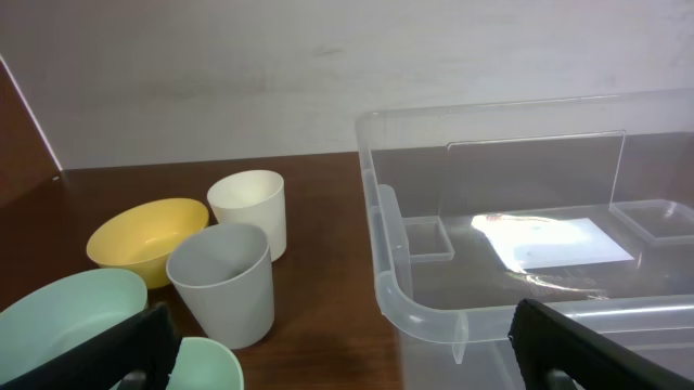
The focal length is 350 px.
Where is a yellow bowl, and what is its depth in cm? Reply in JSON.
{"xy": [133, 243], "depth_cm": 40.0}
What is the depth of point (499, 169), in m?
0.40
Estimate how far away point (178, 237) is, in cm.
42.3
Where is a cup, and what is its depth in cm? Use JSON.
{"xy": [246, 195], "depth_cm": 37.7}
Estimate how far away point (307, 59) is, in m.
0.56
